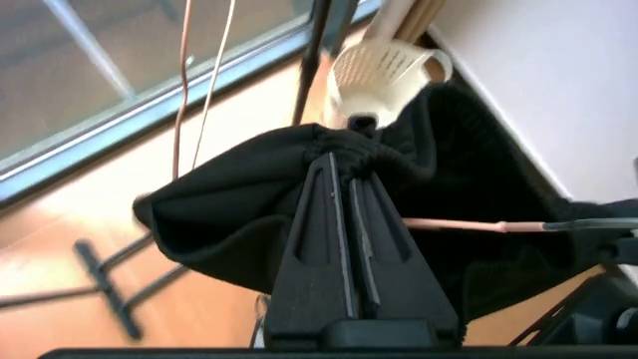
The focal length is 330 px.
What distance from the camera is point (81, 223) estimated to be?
3.770 feet

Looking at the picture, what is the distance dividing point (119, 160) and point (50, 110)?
27.0 cm

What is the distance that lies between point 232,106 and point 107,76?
1.524 ft

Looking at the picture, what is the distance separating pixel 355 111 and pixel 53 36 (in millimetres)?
1047

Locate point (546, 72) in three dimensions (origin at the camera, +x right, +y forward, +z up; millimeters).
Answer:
(882, 1229, 414)

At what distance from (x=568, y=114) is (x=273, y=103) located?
117.4cm

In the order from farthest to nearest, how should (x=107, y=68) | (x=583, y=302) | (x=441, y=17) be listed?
(x=441, y=17) > (x=107, y=68) > (x=583, y=302)

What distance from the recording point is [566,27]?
110.1 centimetres

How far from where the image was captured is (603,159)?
1217 millimetres

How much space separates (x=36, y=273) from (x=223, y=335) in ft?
2.180

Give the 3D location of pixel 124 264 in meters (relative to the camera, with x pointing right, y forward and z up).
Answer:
(-0.680, 1.144, -0.299)

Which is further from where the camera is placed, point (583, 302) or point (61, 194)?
point (61, 194)

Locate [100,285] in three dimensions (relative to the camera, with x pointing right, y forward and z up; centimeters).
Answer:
(-72.7, 108.6, -35.5)

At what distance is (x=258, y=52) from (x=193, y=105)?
0.369 metres

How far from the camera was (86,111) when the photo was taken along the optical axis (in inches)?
44.18

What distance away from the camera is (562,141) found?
131.2 cm

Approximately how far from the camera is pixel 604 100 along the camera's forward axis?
111.5cm

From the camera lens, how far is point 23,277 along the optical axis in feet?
3.558

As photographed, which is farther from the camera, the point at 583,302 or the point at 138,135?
the point at 138,135

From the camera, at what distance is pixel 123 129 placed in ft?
4.011

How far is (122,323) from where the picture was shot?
109.5cm

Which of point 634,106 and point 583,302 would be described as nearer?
point 583,302

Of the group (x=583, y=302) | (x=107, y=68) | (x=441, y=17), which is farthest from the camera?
(x=441, y=17)
